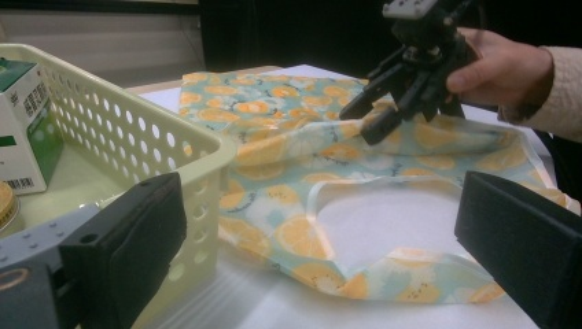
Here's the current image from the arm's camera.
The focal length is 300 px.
Any idea how far the surface at (91,107) is from the surface at (77,111)?
=> Approximately 1.2 in
Tell me the distance between the camera and the surface at (295,102).
=> Approximately 17.2 in
Is the surface at (164,306) nearer the camera than the surface at (509,217), or is it the reverse?
=> The surface at (509,217)
The surface at (77,111) vs the surface at (527,202), which is nearer the lens?
=> The surface at (527,202)
